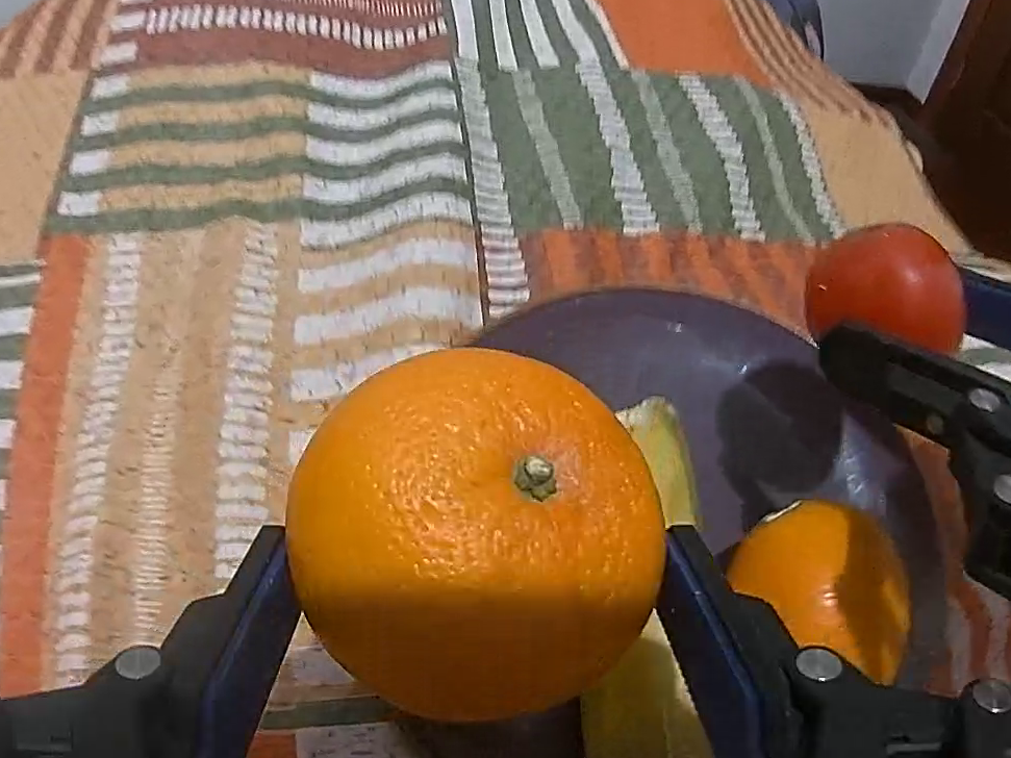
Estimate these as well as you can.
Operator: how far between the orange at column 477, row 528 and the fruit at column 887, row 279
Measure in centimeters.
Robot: 11.1 centimeters
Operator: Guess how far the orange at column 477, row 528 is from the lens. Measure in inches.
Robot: 3.7 inches
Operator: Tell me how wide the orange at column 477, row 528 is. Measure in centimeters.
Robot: 6.2 centimeters
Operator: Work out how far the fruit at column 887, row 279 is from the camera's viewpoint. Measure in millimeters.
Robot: 127 millimeters
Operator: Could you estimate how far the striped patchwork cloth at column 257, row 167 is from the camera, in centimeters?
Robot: 26.3 centimeters
